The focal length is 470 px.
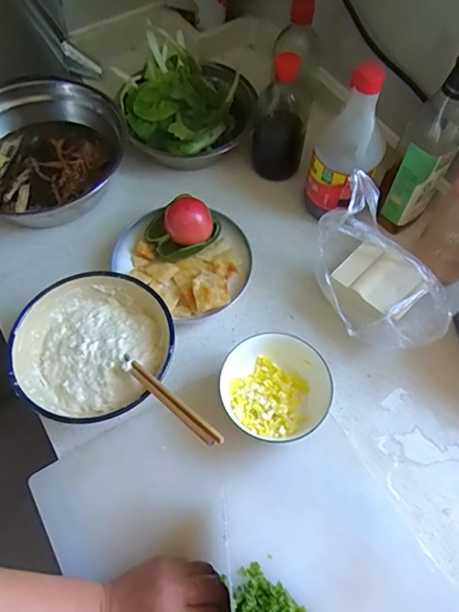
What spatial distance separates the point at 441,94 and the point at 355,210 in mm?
159

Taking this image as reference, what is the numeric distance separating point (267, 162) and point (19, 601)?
592 millimetres

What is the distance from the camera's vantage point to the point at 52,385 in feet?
1.724

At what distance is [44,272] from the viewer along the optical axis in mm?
678

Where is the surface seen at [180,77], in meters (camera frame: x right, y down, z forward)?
(-0.075, -0.346, 0.713)

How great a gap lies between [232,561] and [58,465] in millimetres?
211

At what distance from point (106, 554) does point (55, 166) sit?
21.16 inches

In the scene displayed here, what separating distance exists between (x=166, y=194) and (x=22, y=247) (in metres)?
0.224

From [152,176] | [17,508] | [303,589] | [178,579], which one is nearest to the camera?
[178,579]

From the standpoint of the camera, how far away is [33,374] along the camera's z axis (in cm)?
52.8

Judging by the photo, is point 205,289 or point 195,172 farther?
point 195,172

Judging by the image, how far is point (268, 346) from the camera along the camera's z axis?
522 millimetres

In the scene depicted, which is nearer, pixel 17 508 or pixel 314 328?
pixel 314 328

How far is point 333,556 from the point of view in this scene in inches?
18.80

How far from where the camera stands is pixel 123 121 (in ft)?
2.166

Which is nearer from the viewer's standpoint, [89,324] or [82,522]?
[82,522]

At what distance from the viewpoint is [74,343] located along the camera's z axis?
53.9cm

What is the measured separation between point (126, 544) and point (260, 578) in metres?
0.137

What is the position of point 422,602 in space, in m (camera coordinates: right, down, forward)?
(0.189, 0.291, 0.462)

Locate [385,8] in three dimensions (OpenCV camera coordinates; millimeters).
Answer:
(192, -366, 579)

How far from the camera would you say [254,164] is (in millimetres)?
713

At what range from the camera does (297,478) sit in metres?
0.500

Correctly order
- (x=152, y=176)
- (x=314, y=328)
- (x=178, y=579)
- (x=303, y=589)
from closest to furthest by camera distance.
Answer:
1. (x=178, y=579)
2. (x=303, y=589)
3. (x=314, y=328)
4. (x=152, y=176)
